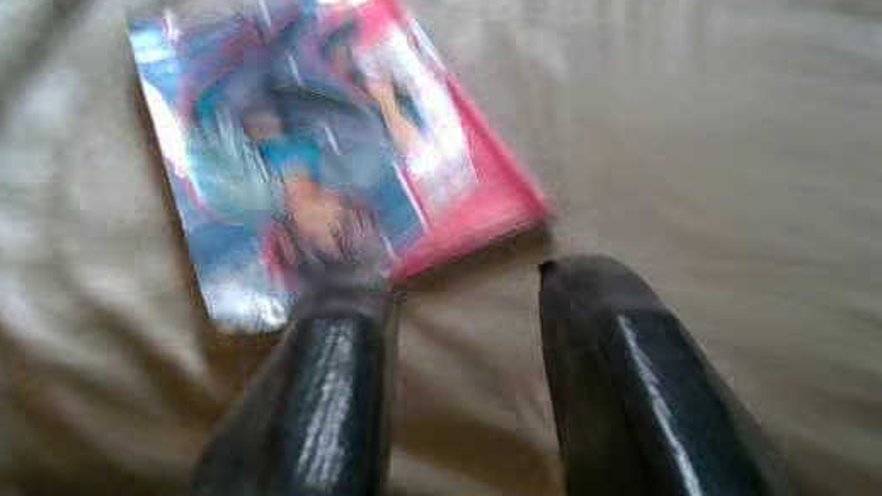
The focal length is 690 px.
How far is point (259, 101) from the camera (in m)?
0.339
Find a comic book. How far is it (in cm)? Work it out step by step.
Location: (322, 145)
Edge pixels: (169, 184), (466, 97)
Size in the image = sqrt((466 - 169)^2 + (184 - 97)^2) = 309 px
Real size ≈ 14.6 cm
Depth = focal length * real size / size in the image = 690 * 14.6 / 309 = 32.6 cm
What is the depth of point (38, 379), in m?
0.280
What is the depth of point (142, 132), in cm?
34.0
